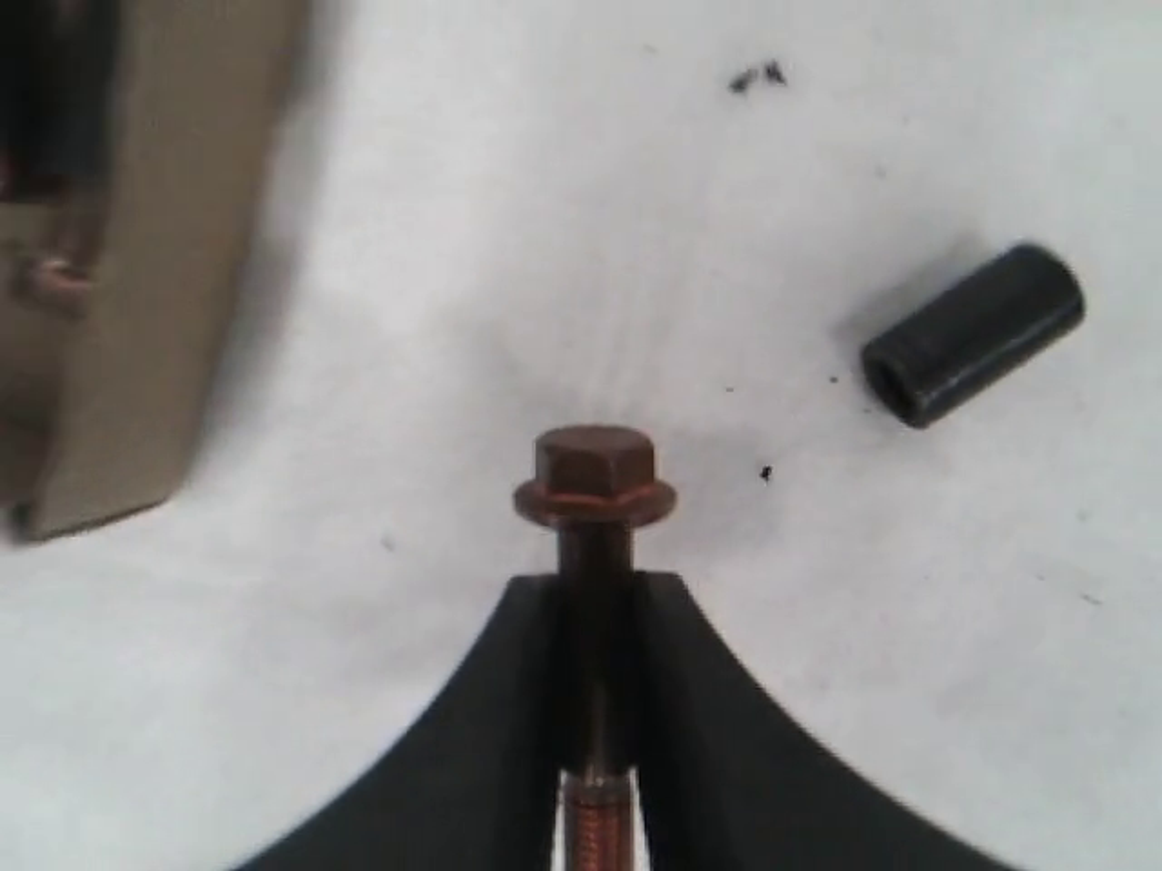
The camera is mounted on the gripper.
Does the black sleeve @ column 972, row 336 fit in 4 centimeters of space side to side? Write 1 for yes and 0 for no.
1

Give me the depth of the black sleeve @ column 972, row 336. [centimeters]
14.6

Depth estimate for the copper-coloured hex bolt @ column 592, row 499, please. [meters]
0.105

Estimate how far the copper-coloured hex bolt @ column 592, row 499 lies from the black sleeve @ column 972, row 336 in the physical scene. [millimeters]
77

